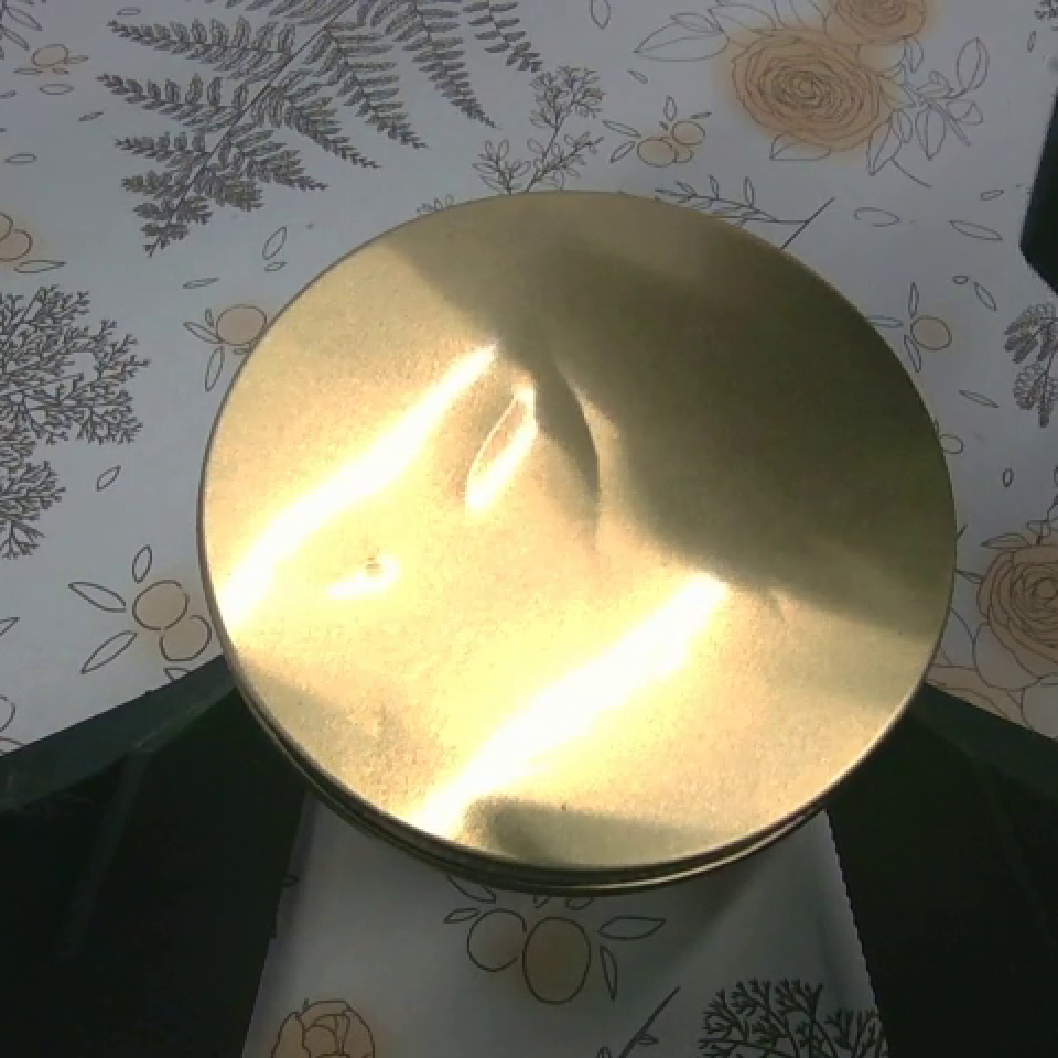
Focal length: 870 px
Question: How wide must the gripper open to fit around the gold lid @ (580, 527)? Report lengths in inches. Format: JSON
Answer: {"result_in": 3}

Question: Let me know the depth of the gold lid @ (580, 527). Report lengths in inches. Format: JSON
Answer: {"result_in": 4}

